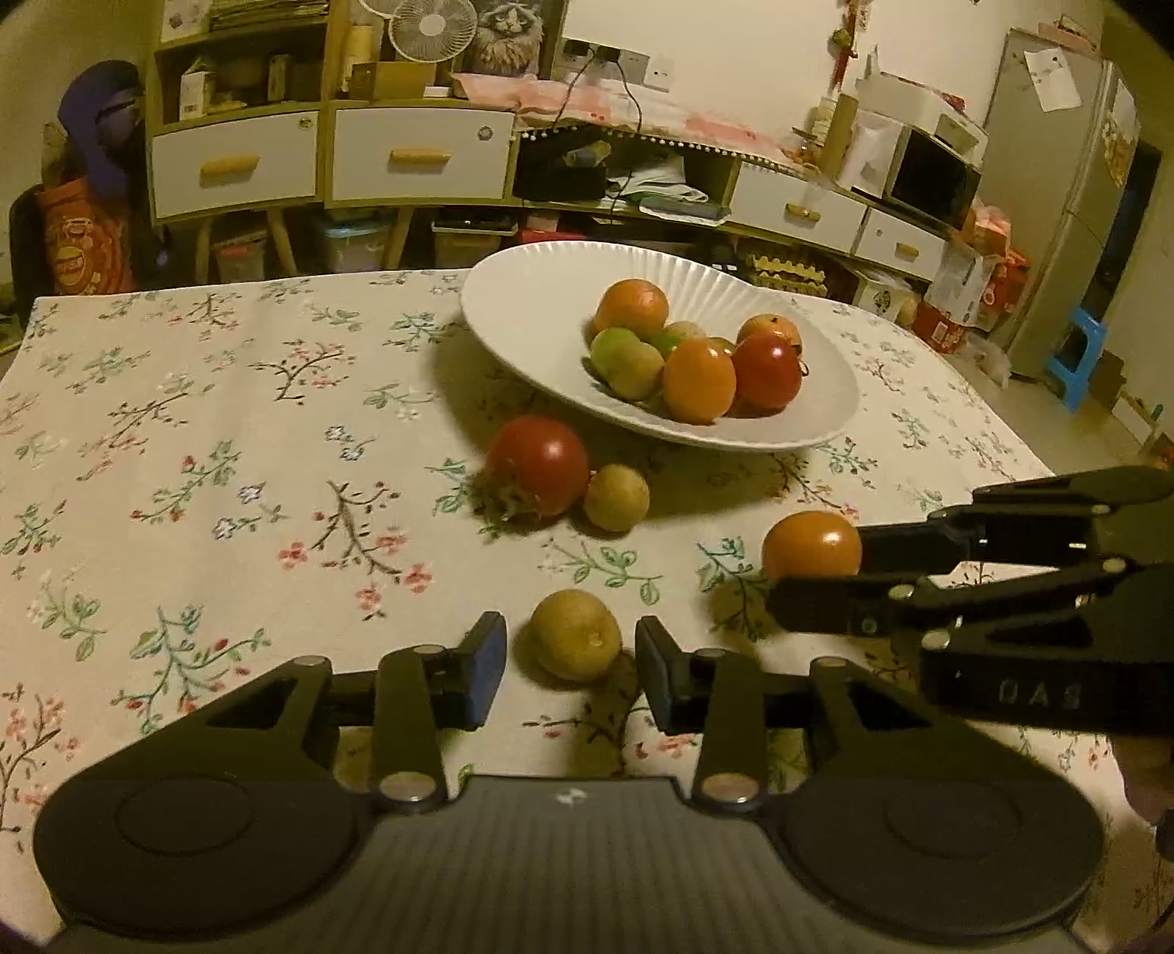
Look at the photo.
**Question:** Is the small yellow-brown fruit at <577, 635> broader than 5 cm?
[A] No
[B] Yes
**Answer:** [A] No

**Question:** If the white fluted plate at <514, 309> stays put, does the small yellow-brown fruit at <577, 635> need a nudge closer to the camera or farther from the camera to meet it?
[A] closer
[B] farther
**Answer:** [B] farther

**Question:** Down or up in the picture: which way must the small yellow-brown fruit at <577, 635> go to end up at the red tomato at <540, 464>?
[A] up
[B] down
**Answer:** [A] up

